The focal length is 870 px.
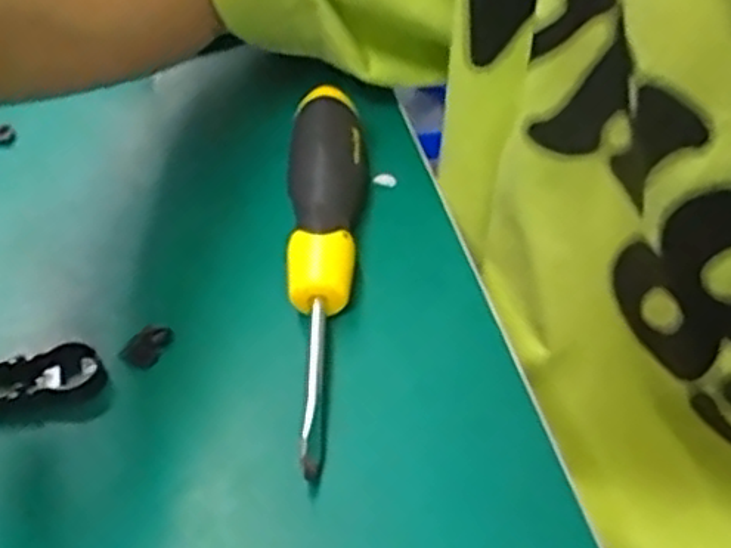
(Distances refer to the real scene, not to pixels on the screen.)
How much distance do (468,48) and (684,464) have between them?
0.182 metres

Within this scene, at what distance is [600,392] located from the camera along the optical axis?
1.178ft

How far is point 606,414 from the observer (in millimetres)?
359

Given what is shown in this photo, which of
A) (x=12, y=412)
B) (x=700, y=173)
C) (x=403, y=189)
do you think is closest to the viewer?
(x=700, y=173)

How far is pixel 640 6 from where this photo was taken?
265 mm

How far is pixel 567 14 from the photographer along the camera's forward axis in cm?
28.8

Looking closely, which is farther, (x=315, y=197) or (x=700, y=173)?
(x=315, y=197)

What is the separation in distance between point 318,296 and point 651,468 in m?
0.153

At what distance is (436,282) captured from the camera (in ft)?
1.121

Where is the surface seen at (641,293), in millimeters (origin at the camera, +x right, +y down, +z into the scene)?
(104, 7, 327)

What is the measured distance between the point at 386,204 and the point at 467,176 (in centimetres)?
3.7

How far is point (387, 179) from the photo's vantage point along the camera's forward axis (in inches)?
15.09

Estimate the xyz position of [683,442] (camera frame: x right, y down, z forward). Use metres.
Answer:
(0.124, 0.066, 0.336)

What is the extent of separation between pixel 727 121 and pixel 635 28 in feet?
0.138

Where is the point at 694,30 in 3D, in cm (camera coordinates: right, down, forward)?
(9.4, -6.9, 24.9)

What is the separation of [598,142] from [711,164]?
0.063 m

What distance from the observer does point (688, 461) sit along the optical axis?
33.5 centimetres

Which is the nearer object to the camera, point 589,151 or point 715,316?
point 715,316

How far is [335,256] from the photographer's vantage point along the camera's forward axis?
32.3cm

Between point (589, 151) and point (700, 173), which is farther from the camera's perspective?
point (589, 151)

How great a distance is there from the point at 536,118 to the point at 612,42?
36mm

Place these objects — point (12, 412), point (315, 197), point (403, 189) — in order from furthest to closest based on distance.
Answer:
point (403, 189), point (315, 197), point (12, 412)

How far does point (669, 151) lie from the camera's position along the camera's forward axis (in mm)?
272
